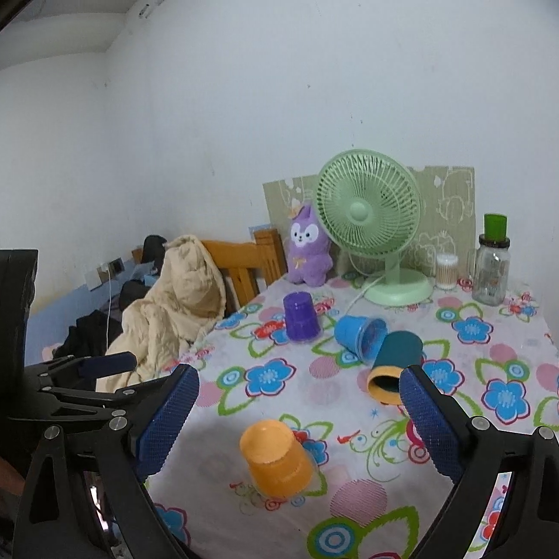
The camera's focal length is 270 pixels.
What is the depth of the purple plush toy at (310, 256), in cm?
74.1
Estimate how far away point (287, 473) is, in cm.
20.9
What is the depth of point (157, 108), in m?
0.799
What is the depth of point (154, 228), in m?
1.118
